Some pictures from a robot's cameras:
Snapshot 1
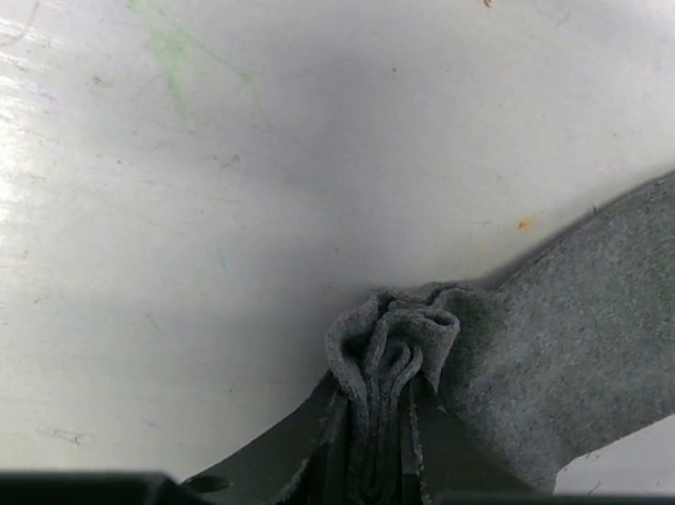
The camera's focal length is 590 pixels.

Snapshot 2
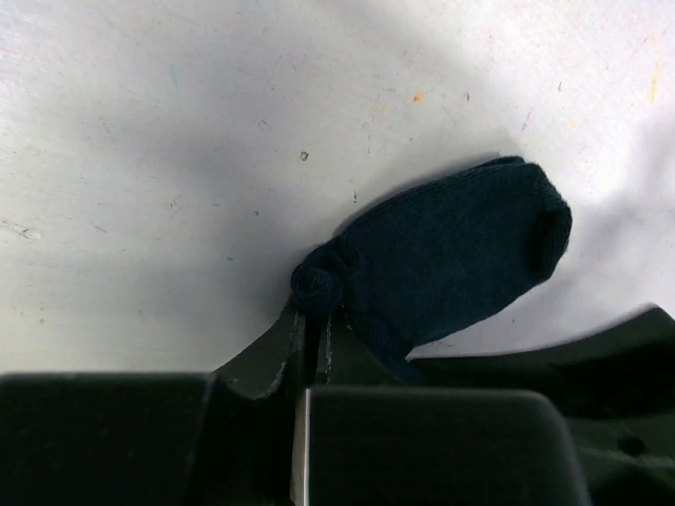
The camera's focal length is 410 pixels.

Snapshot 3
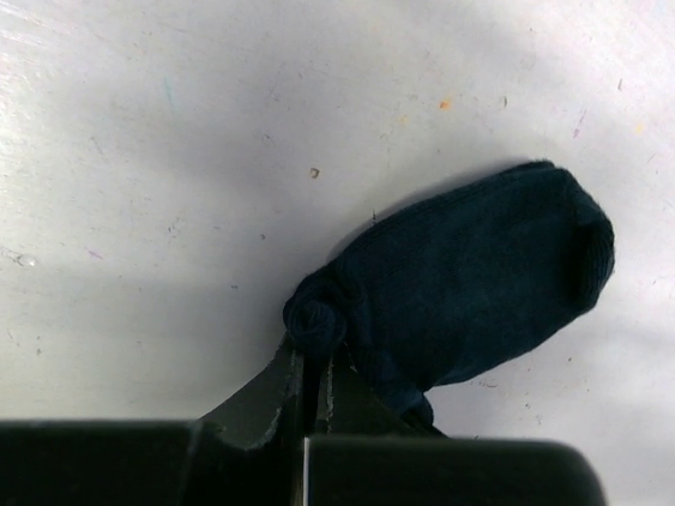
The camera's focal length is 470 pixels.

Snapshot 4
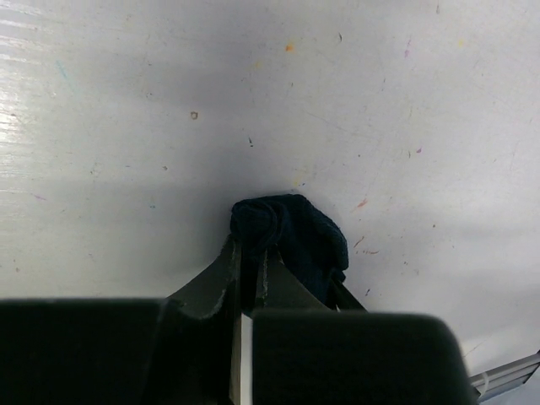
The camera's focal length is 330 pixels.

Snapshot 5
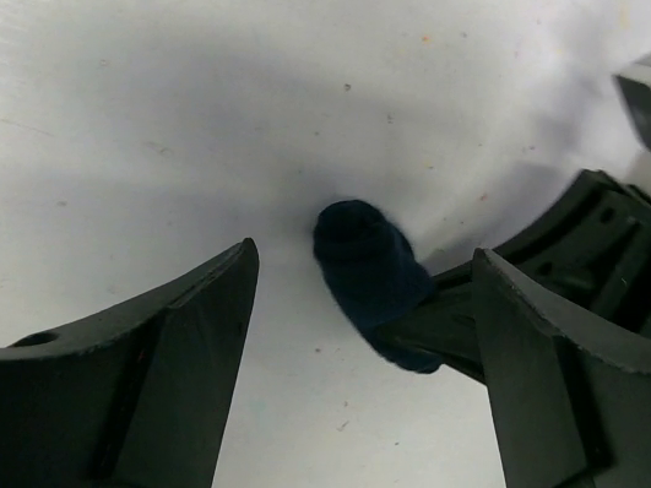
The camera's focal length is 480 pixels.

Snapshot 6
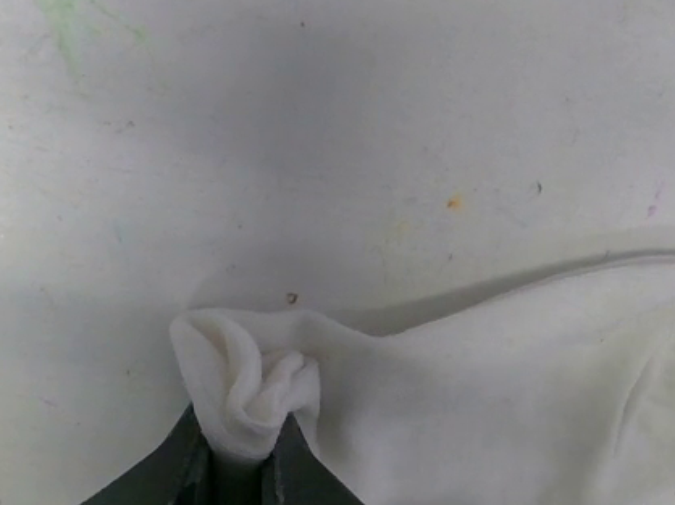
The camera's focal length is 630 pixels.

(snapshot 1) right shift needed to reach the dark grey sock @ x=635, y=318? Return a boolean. true
